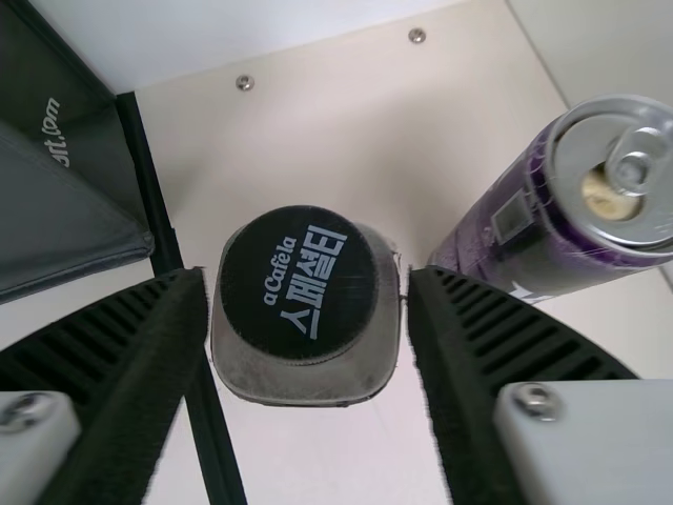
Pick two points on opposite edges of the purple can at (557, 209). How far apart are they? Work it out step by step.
True size ≈ 5.5 cm
Endpoints: (536, 136), (580, 288)
Size in the image = sqrt((580 - 536)^2 + (288 - 136)^2) = 158 px
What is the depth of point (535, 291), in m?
0.17
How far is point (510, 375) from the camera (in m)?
0.07
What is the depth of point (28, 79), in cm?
18.8
